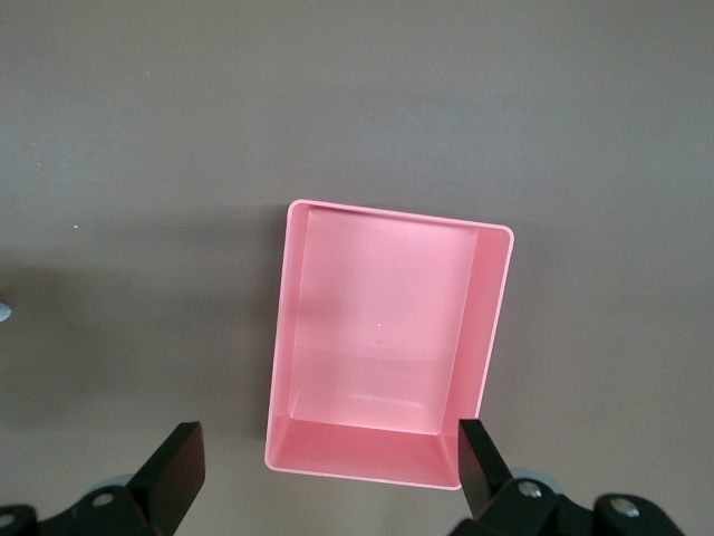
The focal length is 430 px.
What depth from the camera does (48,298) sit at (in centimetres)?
56.8

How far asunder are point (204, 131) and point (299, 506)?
53.7cm

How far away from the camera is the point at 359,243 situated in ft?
1.817

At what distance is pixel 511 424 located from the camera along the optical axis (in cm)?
60.5

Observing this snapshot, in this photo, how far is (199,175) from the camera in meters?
0.537

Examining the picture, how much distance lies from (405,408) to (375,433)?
5.5cm

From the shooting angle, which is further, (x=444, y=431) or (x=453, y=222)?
(x=444, y=431)

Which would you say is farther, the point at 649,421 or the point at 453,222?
the point at 649,421

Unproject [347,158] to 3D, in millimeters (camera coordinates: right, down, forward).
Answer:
(-15, -138, 533)

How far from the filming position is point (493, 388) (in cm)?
59.4

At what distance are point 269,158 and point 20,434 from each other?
0.529 meters

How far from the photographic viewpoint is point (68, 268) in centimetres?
56.0

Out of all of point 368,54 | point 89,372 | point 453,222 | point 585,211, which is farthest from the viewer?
point 89,372

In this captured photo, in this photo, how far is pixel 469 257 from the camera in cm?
55.7

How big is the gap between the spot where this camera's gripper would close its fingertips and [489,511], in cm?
7.7

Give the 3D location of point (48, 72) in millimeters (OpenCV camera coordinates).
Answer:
(-373, -237, 513)

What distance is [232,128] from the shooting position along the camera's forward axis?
526 mm

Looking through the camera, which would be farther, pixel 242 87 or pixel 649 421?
pixel 649 421

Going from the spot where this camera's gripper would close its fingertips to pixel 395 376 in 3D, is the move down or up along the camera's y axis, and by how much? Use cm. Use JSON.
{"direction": "down", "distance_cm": 8.7}

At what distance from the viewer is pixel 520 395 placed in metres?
0.596

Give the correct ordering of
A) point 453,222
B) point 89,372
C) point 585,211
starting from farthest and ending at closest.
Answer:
point 89,372
point 585,211
point 453,222

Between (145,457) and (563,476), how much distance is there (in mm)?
604

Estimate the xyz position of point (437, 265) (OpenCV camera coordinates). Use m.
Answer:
(0.101, -0.006, 0.559)

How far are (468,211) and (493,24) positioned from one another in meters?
0.220

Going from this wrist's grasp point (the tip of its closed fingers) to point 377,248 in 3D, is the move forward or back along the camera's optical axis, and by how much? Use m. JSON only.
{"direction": "forward", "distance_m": 0.391}

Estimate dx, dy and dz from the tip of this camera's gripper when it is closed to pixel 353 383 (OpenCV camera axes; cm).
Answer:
(0.2, 9.7, 42.9)

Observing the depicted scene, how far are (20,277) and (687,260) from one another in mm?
875
